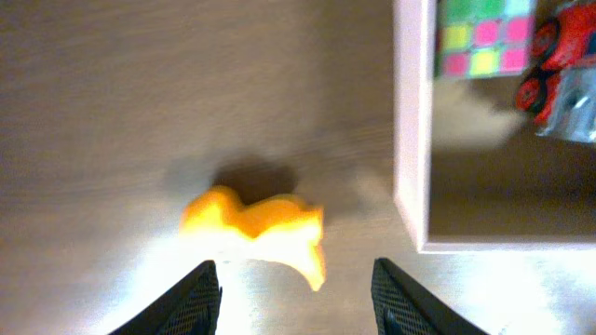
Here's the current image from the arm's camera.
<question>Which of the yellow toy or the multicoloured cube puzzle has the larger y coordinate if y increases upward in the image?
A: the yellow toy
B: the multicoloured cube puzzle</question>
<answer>B</answer>
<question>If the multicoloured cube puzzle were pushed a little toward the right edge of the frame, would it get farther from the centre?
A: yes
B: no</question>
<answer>A</answer>
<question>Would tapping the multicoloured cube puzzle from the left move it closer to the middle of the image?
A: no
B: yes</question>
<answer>A</answer>
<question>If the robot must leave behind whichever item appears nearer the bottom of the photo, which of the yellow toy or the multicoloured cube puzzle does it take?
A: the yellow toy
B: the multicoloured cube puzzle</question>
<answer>B</answer>
